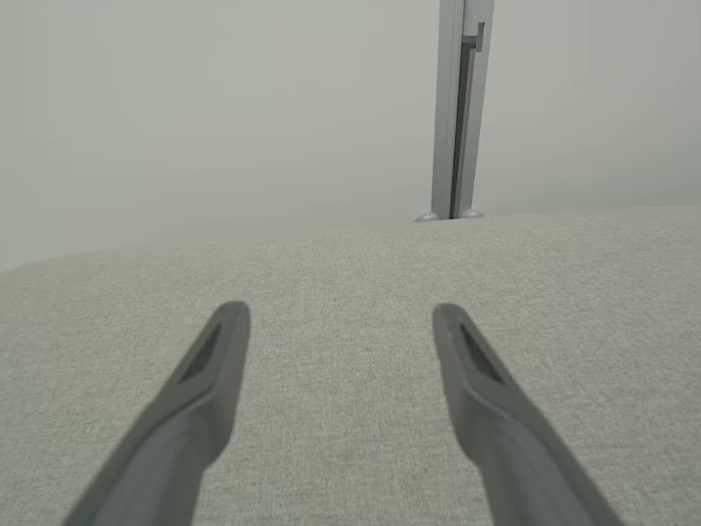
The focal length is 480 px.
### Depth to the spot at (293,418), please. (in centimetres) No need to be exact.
About 25 cm

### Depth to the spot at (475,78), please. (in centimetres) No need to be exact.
About 66 cm

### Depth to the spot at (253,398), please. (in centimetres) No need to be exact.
About 26 cm

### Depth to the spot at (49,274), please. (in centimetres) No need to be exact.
About 44 cm

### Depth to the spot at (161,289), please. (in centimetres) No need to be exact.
About 38 cm

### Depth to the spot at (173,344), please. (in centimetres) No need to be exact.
About 31 cm

